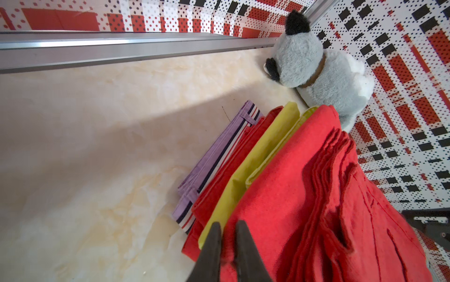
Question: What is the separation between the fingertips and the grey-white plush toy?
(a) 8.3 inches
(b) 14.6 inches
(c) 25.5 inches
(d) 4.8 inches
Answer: b

